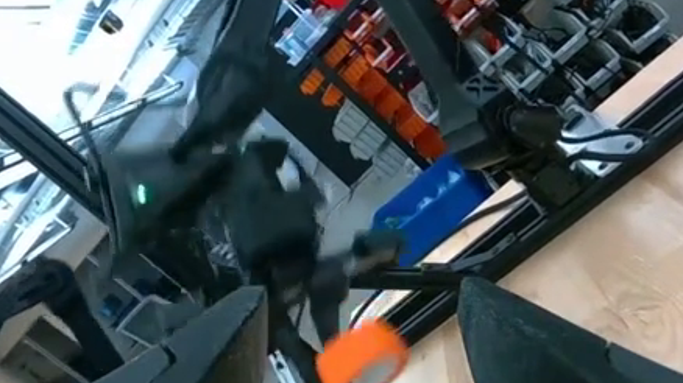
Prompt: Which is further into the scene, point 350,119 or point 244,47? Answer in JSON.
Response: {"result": "point 350,119"}

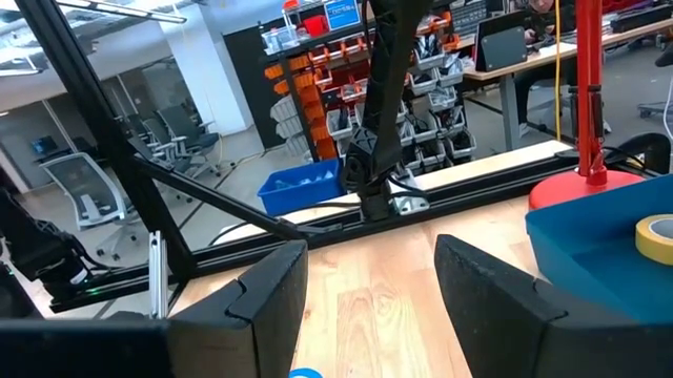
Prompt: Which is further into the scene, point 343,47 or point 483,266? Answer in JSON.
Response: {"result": "point 343,47"}

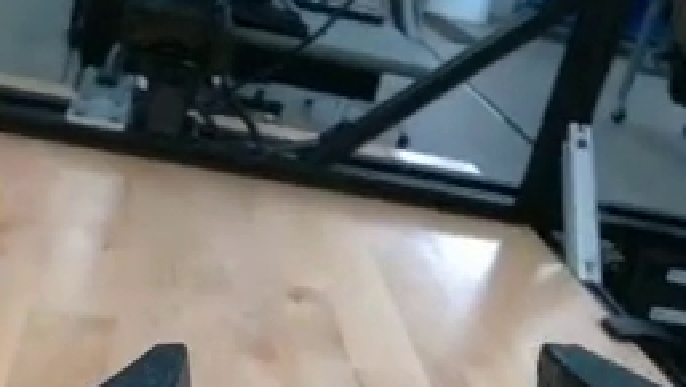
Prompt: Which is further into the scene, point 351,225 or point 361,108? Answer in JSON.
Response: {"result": "point 361,108"}

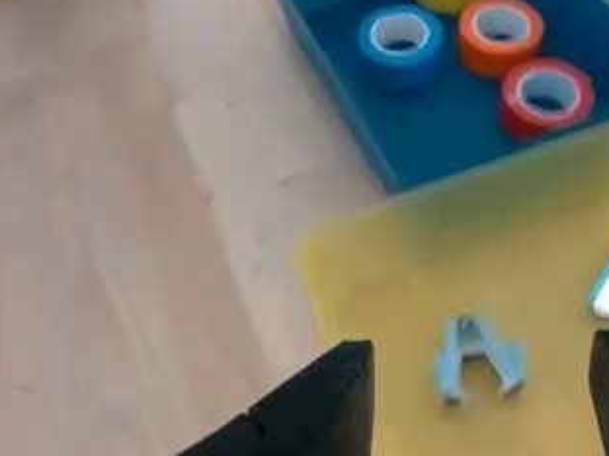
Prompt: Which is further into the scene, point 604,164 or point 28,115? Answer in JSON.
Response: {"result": "point 28,115"}

